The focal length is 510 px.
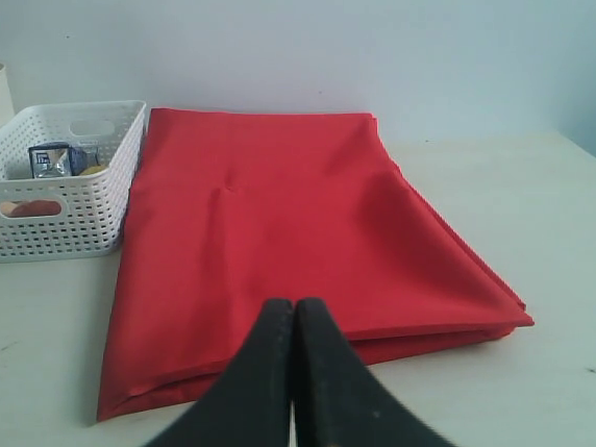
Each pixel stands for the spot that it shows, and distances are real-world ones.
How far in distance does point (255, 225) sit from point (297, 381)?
418 millimetres

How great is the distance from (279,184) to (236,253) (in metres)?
0.137

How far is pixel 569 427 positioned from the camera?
326mm

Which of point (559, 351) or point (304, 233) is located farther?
point (304, 233)

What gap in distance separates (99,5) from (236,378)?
610 mm

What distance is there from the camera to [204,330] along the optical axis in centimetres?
38.4

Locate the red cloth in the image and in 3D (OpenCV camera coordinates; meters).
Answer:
[293, 234], at (-0.005, 0.011, 0.503)

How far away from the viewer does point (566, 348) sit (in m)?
0.381

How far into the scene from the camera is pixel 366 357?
0.372 metres

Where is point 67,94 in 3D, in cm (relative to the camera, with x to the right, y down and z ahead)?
(-28.9, -16.2, 63.7)

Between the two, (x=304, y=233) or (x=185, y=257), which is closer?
(x=185, y=257)

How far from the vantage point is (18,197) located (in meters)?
0.437

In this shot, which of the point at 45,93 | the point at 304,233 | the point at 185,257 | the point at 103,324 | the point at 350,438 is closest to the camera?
the point at 350,438

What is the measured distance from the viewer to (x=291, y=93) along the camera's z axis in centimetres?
65.5

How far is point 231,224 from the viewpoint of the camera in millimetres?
509

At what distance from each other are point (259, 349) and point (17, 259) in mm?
476

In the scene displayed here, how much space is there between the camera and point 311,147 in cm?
63.0

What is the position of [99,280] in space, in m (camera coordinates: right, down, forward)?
(-0.178, 0.051, 0.464)
